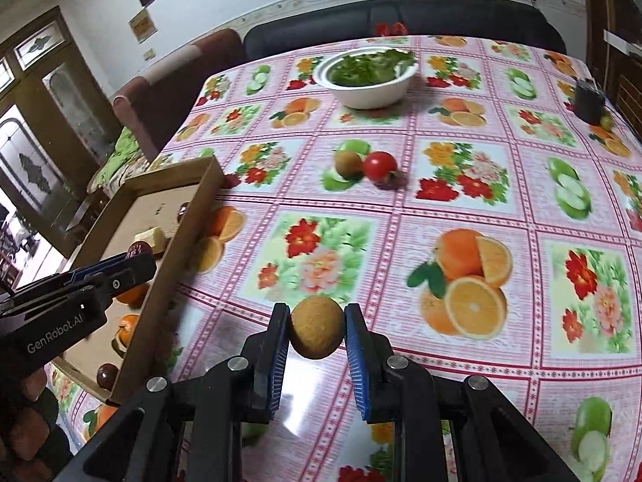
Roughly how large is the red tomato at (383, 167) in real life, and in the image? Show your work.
Real span ≈ 3.2 cm
Edge pixels: (362, 167), (397, 167)
Span in the image = 397 − 362 = 35 px
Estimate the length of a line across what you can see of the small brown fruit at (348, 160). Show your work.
Real span ≈ 2.9 cm
Edge pixels: (348, 150), (348, 179)
Span in the image = 179 − 150 = 29 px
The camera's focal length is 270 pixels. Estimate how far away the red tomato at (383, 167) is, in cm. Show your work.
Distance from the camera = focal length × real span / span in the image = 270 × 3.2 / 35 = 24.7 cm
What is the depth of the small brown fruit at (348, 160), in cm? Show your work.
Distance from the camera = focal length × real span / span in the image = 270 × 2.9 / 29 = 27.0 cm
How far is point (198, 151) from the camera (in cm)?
41.5
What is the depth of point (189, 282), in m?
0.244
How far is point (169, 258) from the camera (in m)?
0.228
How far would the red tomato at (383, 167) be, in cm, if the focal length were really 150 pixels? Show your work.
Distance from the camera = focal length × real span / span in the image = 150 × 3.2 / 35 = 13.7 cm
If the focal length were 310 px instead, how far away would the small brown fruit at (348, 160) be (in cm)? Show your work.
Distance from the camera = focal length × real span / span in the image = 310 × 2.9 / 29 = 31.0 cm
